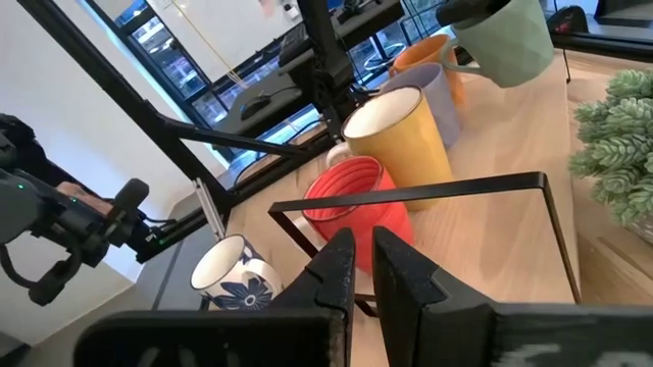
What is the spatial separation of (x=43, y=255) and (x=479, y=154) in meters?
3.414

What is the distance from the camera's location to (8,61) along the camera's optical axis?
2.564 m

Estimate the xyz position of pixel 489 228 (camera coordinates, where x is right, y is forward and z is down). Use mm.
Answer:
(148, 313, 43)

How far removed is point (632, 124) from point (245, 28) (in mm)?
3180

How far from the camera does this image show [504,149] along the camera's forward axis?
383 mm

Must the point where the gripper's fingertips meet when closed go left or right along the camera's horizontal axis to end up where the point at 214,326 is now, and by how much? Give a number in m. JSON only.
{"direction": "left", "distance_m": 0.023}

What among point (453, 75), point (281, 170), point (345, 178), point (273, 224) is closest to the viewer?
point (345, 178)

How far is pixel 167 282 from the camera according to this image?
2613 millimetres

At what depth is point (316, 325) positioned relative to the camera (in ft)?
0.114

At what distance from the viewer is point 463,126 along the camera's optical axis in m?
0.459

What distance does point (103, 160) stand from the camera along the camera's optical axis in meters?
3.073

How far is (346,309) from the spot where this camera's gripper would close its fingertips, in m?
0.051

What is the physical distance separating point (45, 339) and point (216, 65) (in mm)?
2983

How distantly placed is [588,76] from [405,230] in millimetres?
389

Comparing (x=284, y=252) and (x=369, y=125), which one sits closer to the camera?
(x=369, y=125)

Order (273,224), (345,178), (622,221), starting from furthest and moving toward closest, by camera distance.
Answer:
(273,224) > (345,178) > (622,221)

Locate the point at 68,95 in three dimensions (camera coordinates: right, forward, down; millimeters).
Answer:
(-2233, 2766, -747)

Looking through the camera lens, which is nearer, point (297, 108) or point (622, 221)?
point (622, 221)

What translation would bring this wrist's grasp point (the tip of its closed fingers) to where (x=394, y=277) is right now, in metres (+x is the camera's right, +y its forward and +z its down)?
(0.003, -0.034, 0.003)

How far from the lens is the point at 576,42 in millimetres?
525

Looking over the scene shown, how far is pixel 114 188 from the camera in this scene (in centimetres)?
320.0

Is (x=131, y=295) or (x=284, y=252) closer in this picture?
(x=284, y=252)

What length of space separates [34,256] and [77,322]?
29.35 inches

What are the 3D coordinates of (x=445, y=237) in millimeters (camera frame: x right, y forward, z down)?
(114, 334, 54)

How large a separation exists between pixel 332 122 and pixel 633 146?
598 mm

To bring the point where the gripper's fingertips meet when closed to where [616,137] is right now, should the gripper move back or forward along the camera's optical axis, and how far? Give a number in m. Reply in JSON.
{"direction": "forward", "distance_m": 0.115}

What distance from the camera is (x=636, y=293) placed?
253 mm
